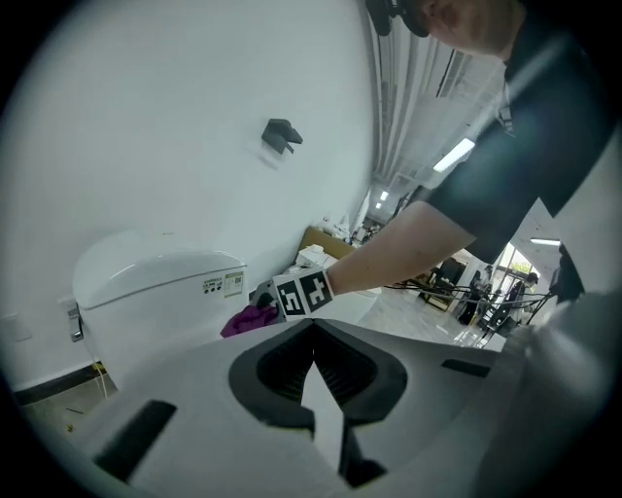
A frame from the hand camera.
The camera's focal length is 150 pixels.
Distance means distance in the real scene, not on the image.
need distance point (352, 315) to point (314, 234)
Roughly is fine.
=> approx 0.78m
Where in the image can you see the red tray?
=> I don't see any red tray in this image.
